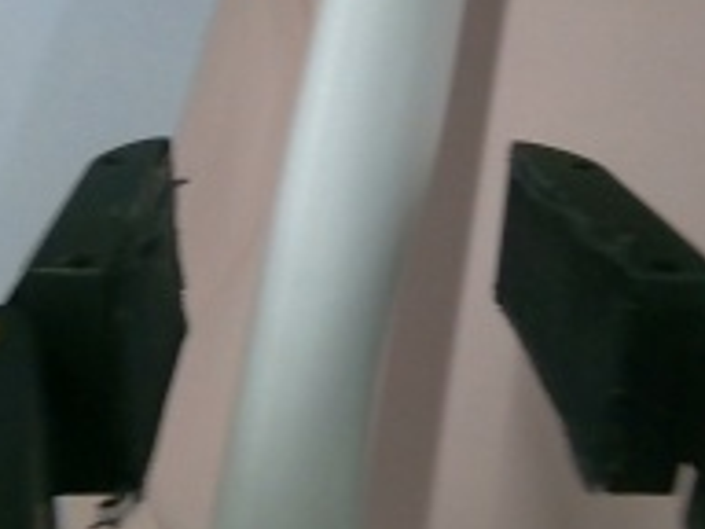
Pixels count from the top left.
distance camera the spot at (x=34, y=60)
a. 36 cm
b. 21 cm
Answer:
a
Compared with the spot at (x=681, y=101), is the spot at (x=16, y=75) farther from the camera?
a. Yes
b. No
Answer:
a
Tell me the distance between the camera and the spot at (x=1, y=317).
a. 2 cm
b. 7 cm
c. 4 cm
d. 1 cm
Answer:
b
From this vantage point, how far off is the spot at (x=655, y=295)?
a. 4 cm
b. 16 cm
c. 32 cm
d. 8 cm
Answer:
d
Now find how far the spot at (x=655, y=295) is from the spot at (x=681, y=101).
a. 5 cm
b. 21 cm
c. 11 cm
d. 3 cm
Answer:
c
Estimate how far the spot at (x=34, y=60) lies from the spot at (x=16, y=75) in the physical scene. Round it.
Answer:
1 cm
